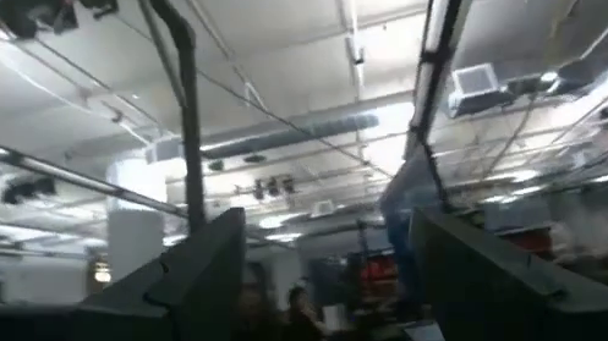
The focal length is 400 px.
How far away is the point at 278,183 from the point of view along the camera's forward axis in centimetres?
387.0

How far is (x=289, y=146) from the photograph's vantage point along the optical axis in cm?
329.0

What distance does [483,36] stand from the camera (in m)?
2.362

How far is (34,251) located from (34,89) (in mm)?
1905

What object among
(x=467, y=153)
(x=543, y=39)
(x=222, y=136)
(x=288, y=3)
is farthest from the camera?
(x=467, y=153)

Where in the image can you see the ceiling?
(301, 53)

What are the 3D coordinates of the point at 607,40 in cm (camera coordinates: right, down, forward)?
(190.8, -81.8, 251.6)

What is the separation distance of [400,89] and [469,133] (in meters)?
0.865

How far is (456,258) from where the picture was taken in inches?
3.29

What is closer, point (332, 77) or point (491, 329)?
point (491, 329)

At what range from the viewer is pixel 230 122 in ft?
9.608

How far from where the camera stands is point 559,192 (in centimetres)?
382.9

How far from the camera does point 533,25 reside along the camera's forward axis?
7.650ft

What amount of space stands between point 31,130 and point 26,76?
571 mm

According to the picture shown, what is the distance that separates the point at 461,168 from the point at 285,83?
211.1 cm

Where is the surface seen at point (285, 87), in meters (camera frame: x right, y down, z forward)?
(-0.125, -0.558, 2.641)

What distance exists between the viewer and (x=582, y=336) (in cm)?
5.4

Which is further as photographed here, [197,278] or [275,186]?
[275,186]
